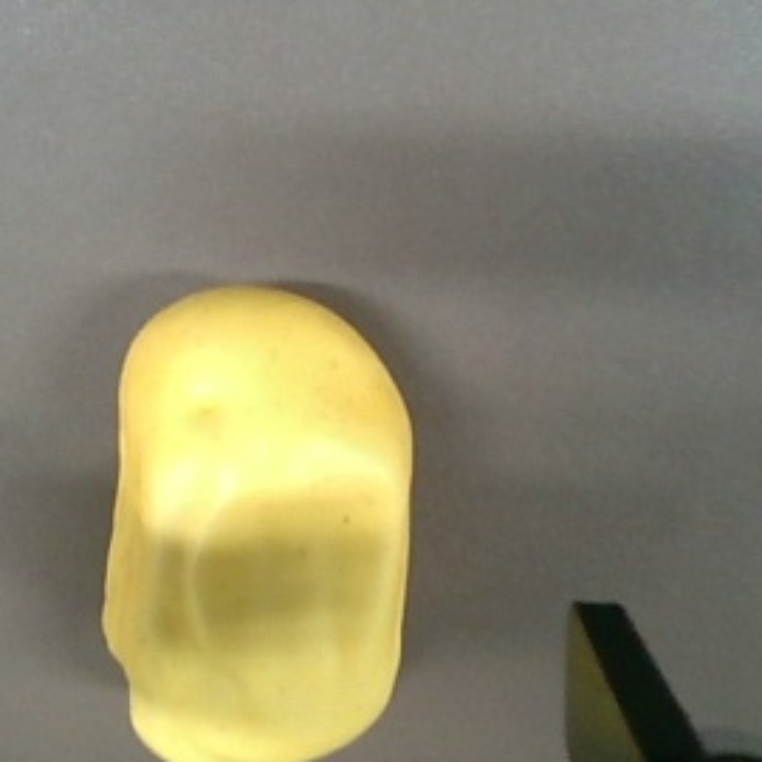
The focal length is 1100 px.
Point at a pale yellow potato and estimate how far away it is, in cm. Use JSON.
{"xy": [263, 489], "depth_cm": 17.6}
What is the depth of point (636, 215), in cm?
21.9
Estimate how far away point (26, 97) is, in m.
0.21
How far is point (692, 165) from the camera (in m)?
0.22
